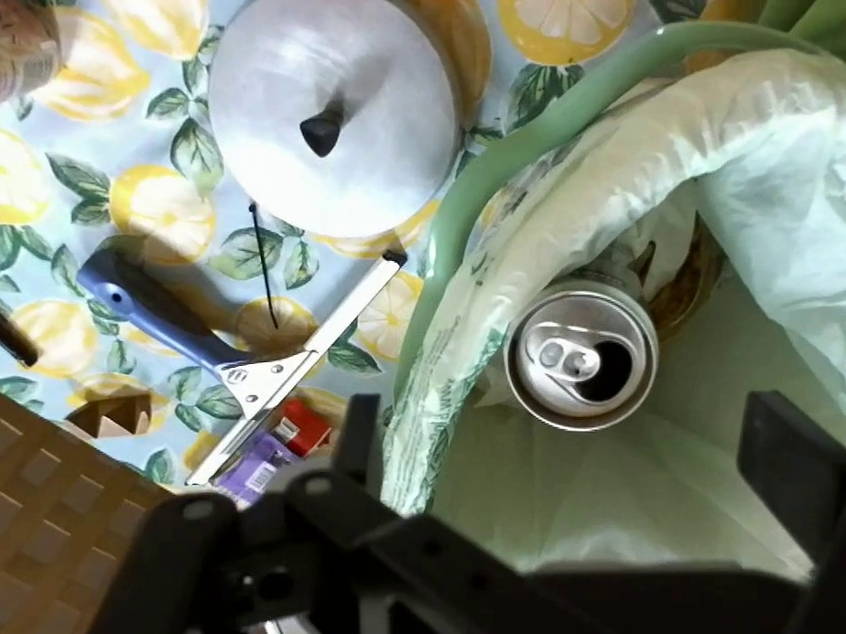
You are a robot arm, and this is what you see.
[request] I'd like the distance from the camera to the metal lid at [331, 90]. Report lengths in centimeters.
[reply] I'd say 39.1 cm.
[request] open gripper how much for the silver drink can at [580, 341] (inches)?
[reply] 2.2 in
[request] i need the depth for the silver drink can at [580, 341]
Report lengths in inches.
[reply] Around 9.6 in.
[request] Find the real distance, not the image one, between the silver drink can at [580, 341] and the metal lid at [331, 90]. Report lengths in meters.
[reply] Looks like 0.237 m.
